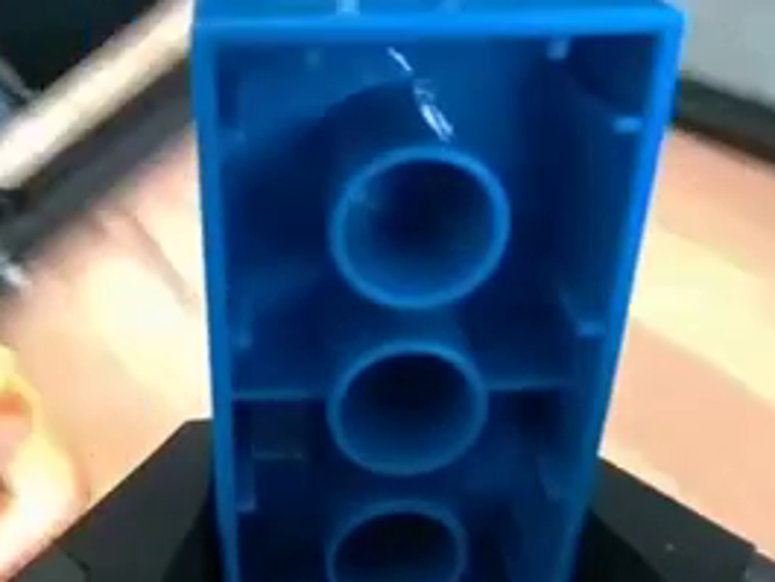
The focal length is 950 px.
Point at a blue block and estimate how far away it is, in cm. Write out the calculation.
Pixel: (431, 317)
Opposite edges: (207, 338), (622, 326)
Apparent size = √((622 − 207)² + (338 − 326)²) = 415 px
Physical size ≈ 3.2 cm
Depth = focal length × physical size / apparent size = 950 × 3.2 / 415 = 7.3 cm
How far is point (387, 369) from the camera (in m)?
0.09
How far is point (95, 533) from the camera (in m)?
0.08
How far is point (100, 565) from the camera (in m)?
0.07
